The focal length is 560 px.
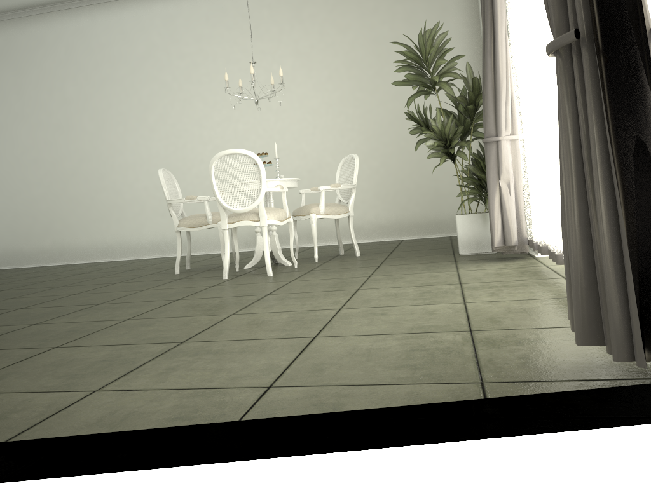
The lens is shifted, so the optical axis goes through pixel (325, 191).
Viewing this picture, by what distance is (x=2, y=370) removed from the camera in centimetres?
218

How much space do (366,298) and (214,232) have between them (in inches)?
209

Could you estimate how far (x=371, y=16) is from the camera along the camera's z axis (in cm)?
766

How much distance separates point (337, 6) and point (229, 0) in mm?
1583

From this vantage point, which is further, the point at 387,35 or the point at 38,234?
the point at 38,234

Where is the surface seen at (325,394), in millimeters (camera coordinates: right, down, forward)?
(-1, 571, 1570)

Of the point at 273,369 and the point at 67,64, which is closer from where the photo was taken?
the point at 273,369

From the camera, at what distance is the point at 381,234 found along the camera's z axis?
24.9 ft

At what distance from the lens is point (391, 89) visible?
759 centimetres

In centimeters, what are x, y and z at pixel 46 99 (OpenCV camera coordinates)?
(-432, -142, 868)

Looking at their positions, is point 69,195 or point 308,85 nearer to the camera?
point 308,85

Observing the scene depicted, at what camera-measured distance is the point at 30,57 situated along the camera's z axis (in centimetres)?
874

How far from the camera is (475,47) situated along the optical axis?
738cm

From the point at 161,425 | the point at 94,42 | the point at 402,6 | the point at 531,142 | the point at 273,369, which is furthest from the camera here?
the point at 94,42

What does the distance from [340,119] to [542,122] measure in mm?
4666

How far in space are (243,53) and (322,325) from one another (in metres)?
6.21

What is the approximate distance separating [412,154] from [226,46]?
310 cm

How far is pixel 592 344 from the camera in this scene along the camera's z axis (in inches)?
62.7

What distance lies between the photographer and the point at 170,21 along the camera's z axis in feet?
27.1

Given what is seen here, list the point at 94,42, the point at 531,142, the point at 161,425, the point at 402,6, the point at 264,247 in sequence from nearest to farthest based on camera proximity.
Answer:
the point at 161,425, the point at 531,142, the point at 264,247, the point at 402,6, the point at 94,42

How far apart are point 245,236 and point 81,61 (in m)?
3.74

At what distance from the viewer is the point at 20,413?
1.64 m

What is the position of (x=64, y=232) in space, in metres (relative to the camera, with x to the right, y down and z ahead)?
(-3.99, 0.64, 8.59)
